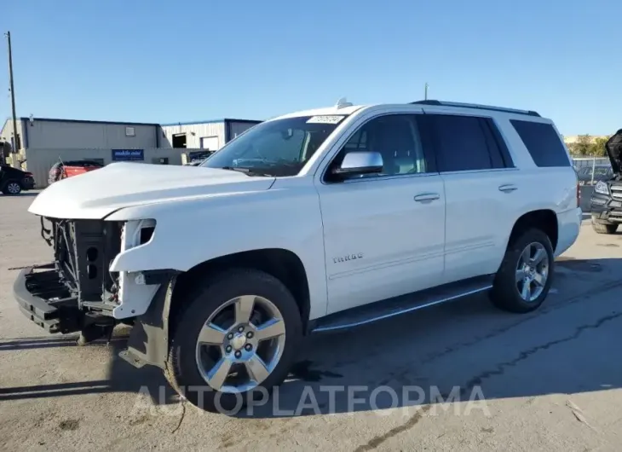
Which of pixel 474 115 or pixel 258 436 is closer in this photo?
pixel 258 436

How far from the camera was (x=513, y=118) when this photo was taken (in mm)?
5613

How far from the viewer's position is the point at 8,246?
9469 mm

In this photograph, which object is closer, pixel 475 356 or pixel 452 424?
pixel 452 424

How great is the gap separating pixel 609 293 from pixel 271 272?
15.3 feet

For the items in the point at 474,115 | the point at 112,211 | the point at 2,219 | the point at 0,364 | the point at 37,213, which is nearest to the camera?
the point at 112,211

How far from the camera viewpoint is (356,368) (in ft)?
13.5

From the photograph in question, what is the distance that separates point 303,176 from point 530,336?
272cm

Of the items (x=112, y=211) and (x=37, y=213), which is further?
(x=37, y=213)

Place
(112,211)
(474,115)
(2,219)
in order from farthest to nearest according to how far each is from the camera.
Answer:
1. (2,219)
2. (474,115)
3. (112,211)

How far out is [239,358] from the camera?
3467 mm

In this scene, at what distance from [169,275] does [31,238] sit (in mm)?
8848

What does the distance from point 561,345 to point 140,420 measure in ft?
11.4

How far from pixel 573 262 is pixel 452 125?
15.0 feet

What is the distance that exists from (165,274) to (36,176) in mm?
34499

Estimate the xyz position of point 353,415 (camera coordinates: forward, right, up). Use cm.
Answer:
(340, 27, -121)

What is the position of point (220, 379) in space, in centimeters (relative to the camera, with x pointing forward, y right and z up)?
(338, -57, -97)

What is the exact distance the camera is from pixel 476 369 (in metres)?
4.10

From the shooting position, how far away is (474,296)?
624 cm

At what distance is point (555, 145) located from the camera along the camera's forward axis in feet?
19.8

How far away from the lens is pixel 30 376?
3.94 meters

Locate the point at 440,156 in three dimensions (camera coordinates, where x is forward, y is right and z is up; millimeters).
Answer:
(4672, 1139, 609)

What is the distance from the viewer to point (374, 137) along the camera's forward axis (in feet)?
14.1
